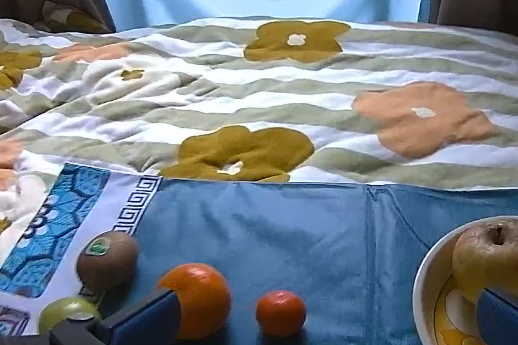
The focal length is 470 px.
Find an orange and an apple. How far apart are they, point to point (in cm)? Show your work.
Orange: pixel (202, 293), depth ~ 32.1 cm
Apple: pixel (500, 253), depth ~ 32.0 cm
Offset in the image plane ~ 21.7 cm
Depth offset = 32.1 - 32.0 = 0.1 cm
Straight-line distance = sqrt(offset in the image plane**2 + depth offset**2) = sqrt(21.7**2 + 0.1**2) = 21.7 cm
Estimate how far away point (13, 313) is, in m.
0.337
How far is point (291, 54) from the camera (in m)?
1.185
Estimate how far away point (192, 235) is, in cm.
42.5
